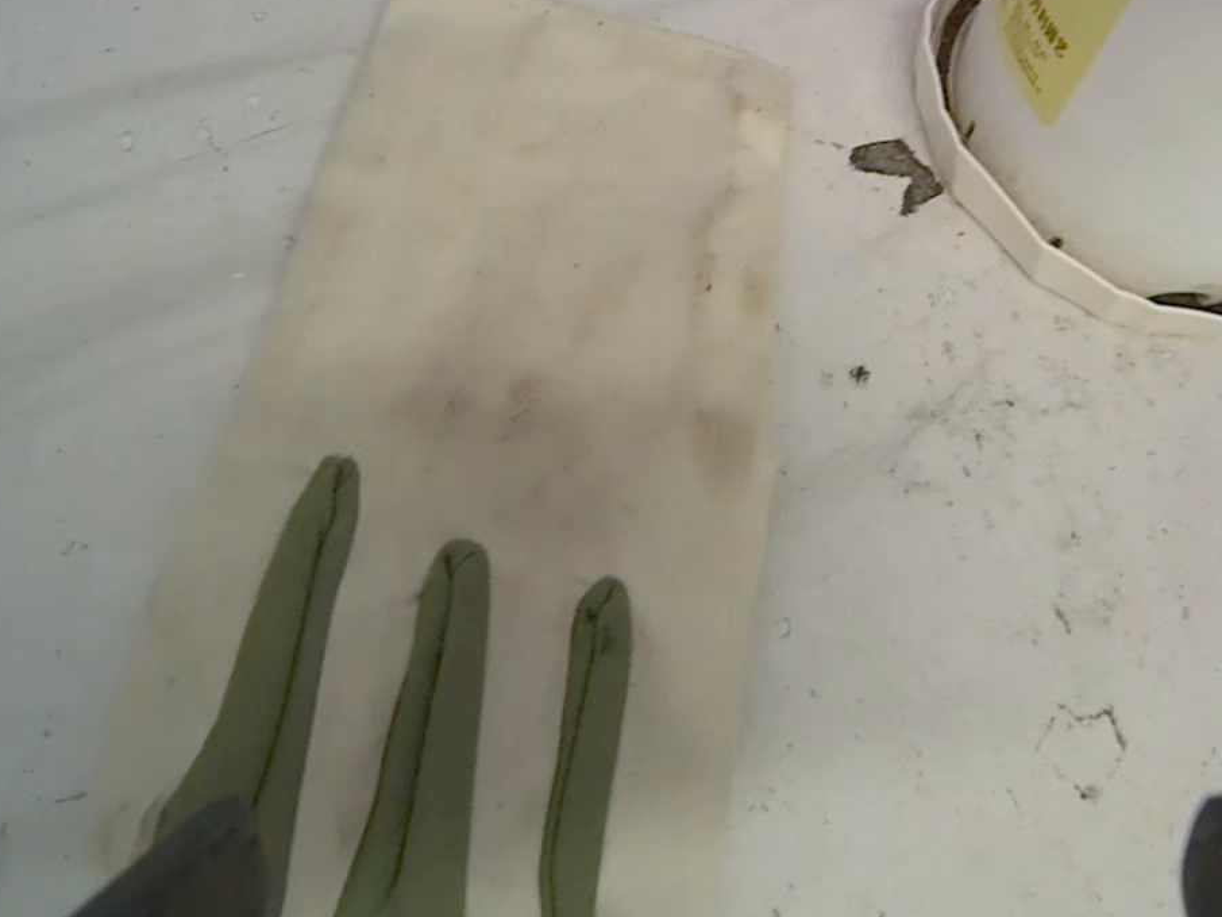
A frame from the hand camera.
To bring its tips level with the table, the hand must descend 12.7 cm.
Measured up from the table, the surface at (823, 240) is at 0.0 cm.
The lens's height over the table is 23.2 cm.
